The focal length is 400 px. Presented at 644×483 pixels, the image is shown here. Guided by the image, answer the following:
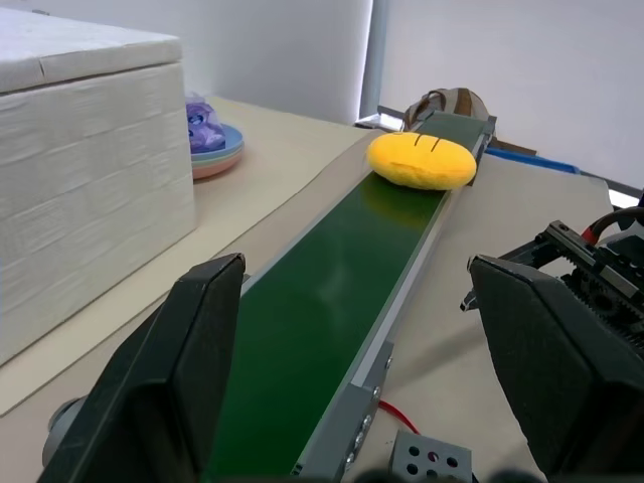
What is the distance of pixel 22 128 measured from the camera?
9.05 inches

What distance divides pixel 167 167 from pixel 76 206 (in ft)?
0.28

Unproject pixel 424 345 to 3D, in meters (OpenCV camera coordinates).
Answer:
(0.080, 0.081, 0.310)

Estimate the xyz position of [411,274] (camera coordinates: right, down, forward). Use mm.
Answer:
(59, 21, 266)

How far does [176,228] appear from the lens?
0.38 meters

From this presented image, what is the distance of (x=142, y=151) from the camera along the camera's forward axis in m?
0.31

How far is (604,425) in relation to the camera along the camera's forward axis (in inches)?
2.38

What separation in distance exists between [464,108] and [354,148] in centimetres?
21.2

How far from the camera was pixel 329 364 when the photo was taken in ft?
0.67

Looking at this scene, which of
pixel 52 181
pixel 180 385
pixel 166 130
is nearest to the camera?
pixel 180 385

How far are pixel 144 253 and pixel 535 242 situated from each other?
1.017 feet

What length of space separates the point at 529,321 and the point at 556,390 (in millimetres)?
13

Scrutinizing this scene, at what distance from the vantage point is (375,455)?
22.8 cm

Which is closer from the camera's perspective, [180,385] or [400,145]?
[180,385]

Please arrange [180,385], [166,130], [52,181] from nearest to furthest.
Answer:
[180,385] < [52,181] < [166,130]

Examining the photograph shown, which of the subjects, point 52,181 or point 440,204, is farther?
point 440,204

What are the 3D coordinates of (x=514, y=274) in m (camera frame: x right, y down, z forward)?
(0.041, 0.007, 0.083)

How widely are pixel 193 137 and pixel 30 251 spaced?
288mm

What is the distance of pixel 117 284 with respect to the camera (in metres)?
0.33

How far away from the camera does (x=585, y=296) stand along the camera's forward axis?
23.6 centimetres

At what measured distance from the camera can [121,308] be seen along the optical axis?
12.28 inches

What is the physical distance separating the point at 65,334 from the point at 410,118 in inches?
22.73

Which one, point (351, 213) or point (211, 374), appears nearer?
point (211, 374)
